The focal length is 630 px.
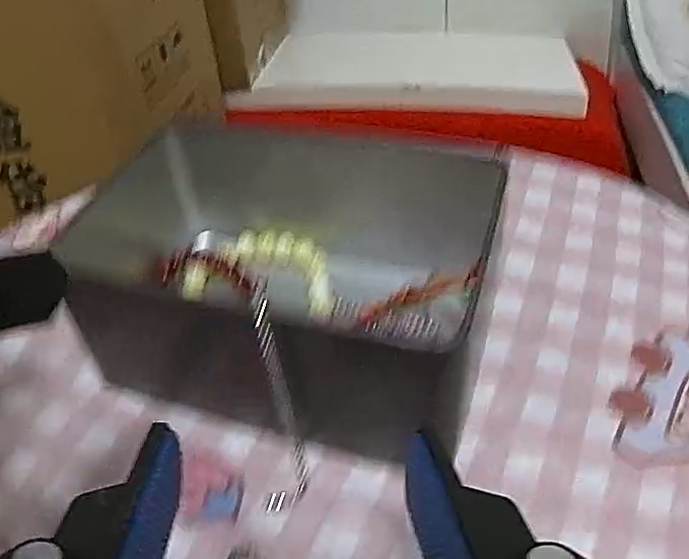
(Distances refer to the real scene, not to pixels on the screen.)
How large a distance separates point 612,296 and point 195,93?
2.785ft

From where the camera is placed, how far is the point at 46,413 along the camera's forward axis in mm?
225

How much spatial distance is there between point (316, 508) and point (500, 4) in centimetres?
129.3

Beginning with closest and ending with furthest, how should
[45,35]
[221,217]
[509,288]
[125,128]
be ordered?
[509,288]
[221,217]
[45,35]
[125,128]

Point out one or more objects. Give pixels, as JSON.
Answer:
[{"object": "silver chain", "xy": [271, 354]}]

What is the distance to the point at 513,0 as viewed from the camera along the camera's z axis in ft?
4.036

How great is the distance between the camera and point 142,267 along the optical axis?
25.4 cm

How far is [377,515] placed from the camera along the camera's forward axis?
0.189m

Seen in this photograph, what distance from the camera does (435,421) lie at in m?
0.177

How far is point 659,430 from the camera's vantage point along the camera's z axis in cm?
20.2

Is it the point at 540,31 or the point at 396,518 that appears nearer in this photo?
the point at 396,518

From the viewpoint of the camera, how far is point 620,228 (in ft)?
0.925

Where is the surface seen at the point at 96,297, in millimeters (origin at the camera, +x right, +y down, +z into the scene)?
(-79, 6, 191)

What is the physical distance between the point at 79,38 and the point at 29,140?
0.204 m

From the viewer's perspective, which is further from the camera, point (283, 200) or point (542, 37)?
point (542, 37)

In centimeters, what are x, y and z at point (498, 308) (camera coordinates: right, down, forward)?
(6.3, 1.2, 25.1)

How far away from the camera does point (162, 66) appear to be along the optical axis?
84.6 centimetres

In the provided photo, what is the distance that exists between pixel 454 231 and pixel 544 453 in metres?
0.091
